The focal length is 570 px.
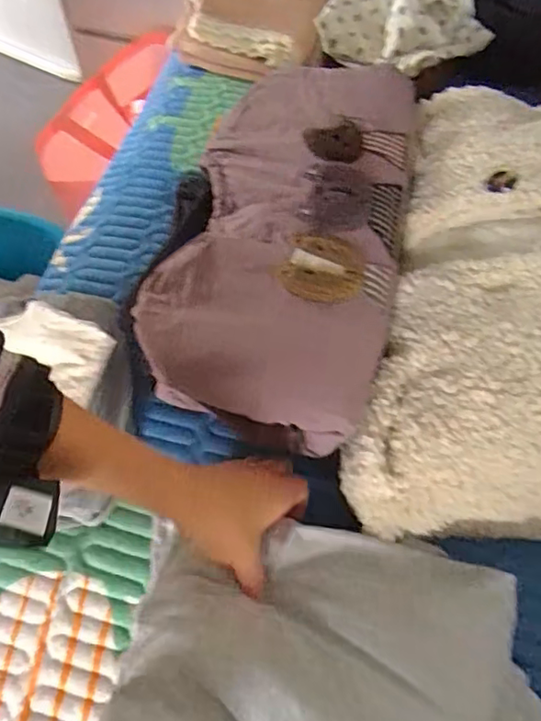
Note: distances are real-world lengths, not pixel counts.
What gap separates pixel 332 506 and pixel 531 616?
16.7 centimetres

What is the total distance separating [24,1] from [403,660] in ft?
4.972

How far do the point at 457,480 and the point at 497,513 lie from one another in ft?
0.125

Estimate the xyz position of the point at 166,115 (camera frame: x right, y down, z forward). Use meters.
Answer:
(-0.141, -0.334, 0.738)

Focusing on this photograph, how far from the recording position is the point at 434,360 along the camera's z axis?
0.429 metres

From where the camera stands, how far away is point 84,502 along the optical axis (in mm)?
494

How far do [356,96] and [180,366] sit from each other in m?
0.296

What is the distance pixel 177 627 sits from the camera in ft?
1.374

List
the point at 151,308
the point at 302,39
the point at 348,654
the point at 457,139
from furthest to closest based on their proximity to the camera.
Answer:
the point at 302,39 → the point at 457,139 → the point at 151,308 → the point at 348,654

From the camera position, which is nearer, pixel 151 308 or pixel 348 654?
pixel 348 654

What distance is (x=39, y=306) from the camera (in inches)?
20.52

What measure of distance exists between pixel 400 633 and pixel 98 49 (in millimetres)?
1341

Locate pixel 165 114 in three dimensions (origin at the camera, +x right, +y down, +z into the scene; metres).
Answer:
(-0.143, -0.337, 0.742)

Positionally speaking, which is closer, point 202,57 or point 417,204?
point 417,204

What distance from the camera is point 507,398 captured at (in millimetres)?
394

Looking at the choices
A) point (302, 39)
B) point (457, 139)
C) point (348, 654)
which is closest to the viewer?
point (348, 654)

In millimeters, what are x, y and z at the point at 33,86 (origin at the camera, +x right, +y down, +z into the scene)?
(-650, -753, 1484)

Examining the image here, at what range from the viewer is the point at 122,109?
3.405 ft

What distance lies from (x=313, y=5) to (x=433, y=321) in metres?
0.581

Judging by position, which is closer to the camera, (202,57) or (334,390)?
(334,390)

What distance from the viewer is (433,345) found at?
1.414 feet

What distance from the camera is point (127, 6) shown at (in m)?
1.135

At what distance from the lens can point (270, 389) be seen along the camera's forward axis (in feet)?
1.345
